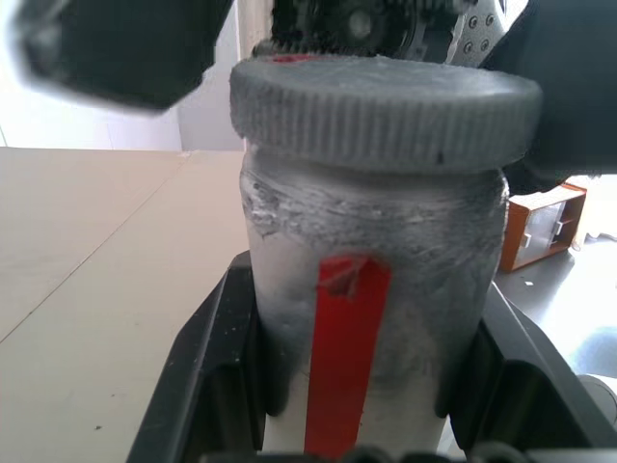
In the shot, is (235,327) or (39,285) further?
(39,285)

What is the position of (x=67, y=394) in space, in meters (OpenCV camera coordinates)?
(-0.153, 0.103, 0.237)

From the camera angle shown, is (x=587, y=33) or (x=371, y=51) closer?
(x=587, y=33)

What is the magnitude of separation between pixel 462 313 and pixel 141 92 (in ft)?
0.259

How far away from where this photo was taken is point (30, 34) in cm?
6.1

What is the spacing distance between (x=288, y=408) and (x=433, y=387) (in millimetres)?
26

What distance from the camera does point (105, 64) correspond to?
0.073 m

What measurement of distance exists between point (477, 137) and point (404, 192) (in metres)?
0.013

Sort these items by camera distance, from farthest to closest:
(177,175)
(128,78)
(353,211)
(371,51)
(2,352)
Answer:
(177,175) > (2,352) > (371,51) > (128,78) > (353,211)

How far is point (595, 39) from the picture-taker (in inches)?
2.46

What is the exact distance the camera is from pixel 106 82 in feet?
0.246

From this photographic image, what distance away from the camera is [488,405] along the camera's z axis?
0.210ft

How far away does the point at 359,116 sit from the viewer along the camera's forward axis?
5.1cm

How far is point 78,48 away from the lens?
0.219 feet

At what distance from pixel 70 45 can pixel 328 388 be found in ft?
0.242

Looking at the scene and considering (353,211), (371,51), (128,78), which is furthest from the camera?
(371,51)

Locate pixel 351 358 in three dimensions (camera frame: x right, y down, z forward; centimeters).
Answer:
(0.7, 2.0, 6.0)

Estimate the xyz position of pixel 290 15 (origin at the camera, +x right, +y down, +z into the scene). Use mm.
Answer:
(-5, -62, 107)

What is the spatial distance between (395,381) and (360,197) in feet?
0.102

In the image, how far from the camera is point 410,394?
6.4cm

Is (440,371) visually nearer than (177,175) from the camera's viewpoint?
Yes

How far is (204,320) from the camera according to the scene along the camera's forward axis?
0.216ft

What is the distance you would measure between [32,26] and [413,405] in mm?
90
